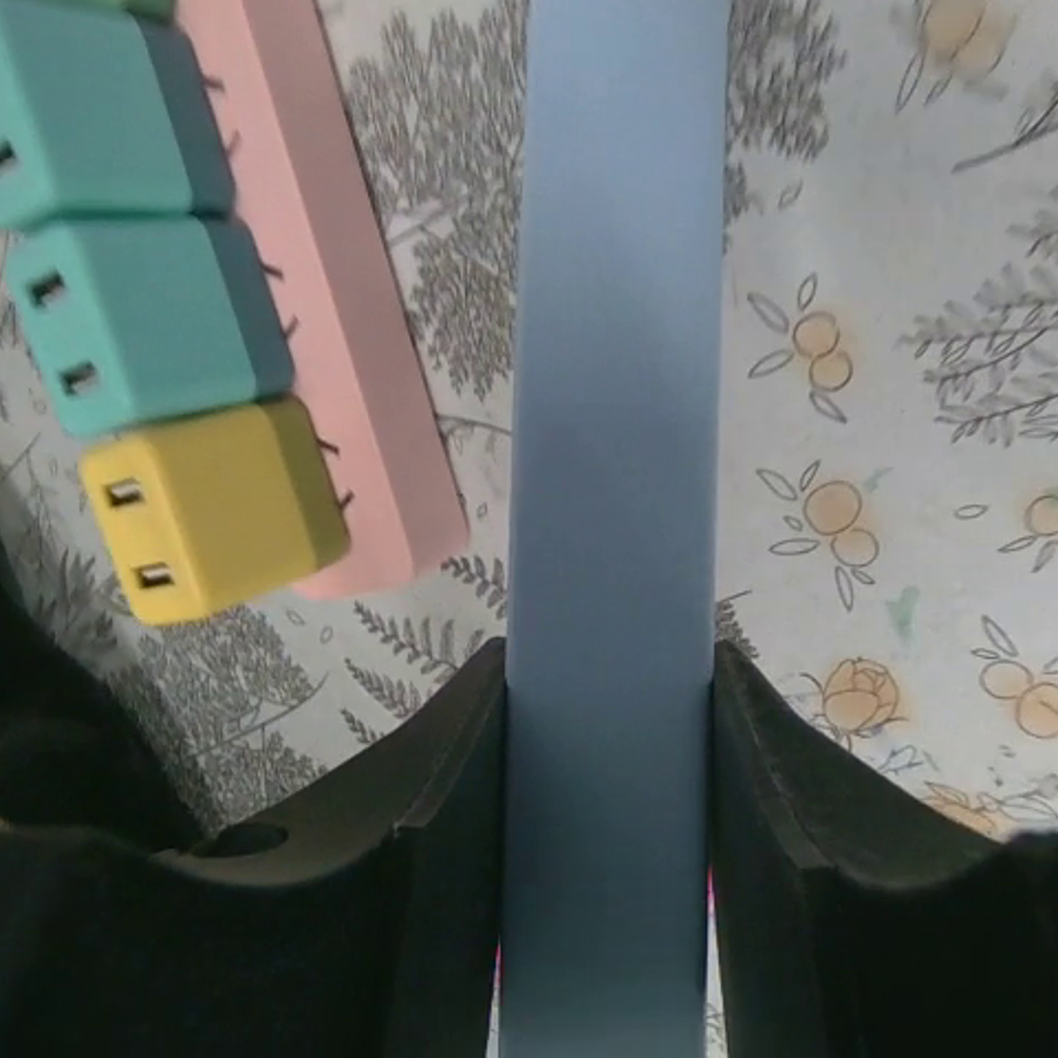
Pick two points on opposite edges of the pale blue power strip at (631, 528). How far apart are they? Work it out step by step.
True size ≈ 2.6 cm
Opposite edges: (513, 526), (714, 531)
Size in pixels = sqrt((714 - 513)^2 + (531 - 526)^2) = 201 px
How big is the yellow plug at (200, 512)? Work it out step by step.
True size ≈ 4.9 cm
Opposite edges: (108, 546), (325, 466)
Size in pixels = sqrt((325 - 108)^2 + (546 - 466)^2) = 231 px
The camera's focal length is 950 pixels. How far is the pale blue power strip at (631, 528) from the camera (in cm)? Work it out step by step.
Depth = focal length * true size / size in pixels = 950 * 2.6 / 201 = 12.3 cm
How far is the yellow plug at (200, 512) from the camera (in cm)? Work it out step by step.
Depth = focal length * true size / size in pixels = 950 * 4.9 / 231 = 20.2 cm
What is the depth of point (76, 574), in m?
0.327
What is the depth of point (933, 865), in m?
0.067
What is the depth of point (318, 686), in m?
0.289
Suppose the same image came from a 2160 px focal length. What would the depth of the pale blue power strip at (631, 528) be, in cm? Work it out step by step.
Depth = focal length * true size / size in pixels = 2160 * 2.6 / 201 = 27.9 cm
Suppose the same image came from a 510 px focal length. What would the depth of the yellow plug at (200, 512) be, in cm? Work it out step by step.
Depth = focal length * true size / size in pixels = 510 * 4.9 / 231 = 10.8 cm
